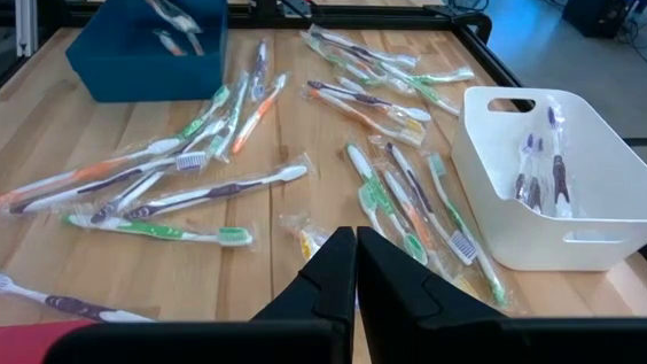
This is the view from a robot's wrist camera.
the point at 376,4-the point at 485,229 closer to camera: the point at 485,229
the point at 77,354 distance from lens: 36 mm
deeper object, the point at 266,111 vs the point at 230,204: the point at 266,111
